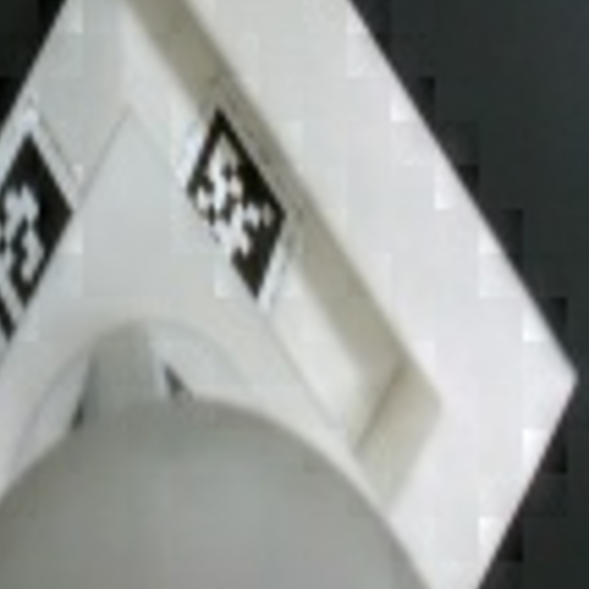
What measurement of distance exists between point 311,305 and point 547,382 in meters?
0.049

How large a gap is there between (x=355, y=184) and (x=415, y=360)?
2.5cm

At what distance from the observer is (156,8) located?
17.7cm

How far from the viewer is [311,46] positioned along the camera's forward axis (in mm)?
168

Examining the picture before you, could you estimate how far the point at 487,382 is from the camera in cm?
18.5

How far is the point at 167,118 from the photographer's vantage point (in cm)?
17.7

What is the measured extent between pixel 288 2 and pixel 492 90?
0.210 ft

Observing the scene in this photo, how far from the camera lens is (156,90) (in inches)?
6.95

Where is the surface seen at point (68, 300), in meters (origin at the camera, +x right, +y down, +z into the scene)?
(-0.035, 0.001, 0.131)

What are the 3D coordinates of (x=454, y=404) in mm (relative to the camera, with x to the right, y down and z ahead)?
(32, 12, 184)

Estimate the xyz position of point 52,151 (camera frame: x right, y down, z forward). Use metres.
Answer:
(-0.050, -0.017, 0.174)

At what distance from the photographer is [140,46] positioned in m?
0.176

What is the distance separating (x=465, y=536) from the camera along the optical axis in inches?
7.39

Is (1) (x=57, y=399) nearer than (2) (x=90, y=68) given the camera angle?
Yes

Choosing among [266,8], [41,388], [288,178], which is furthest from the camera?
[288,178]

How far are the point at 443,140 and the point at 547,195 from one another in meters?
0.027

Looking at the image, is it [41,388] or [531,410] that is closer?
[41,388]

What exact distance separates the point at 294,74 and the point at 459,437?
0.055 metres

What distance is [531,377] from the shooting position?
0.616ft

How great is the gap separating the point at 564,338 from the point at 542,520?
0.025 m

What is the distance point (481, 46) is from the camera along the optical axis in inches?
8.17

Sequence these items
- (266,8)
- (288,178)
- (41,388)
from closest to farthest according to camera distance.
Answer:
(41,388) < (266,8) < (288,178)

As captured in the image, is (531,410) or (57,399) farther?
(531,410)
